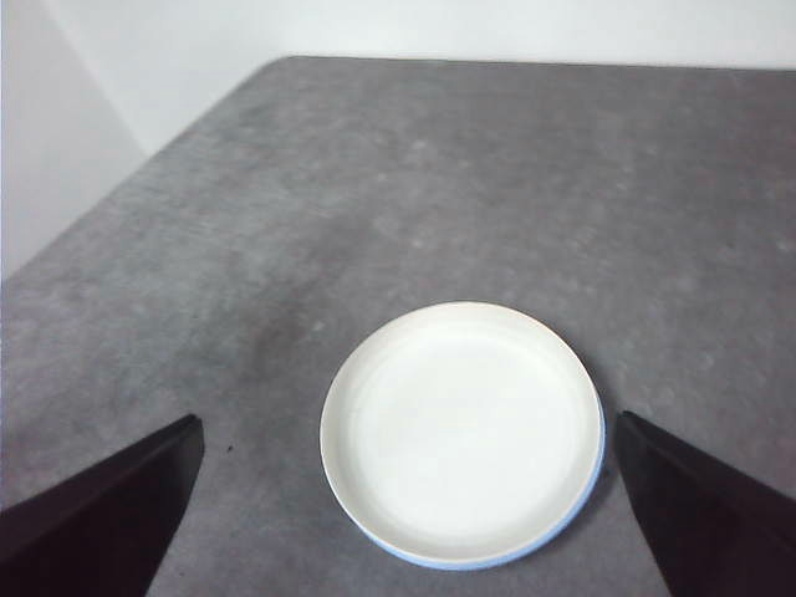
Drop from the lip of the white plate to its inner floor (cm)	2.0 cm
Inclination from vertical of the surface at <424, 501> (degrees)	86°
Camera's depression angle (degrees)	46°
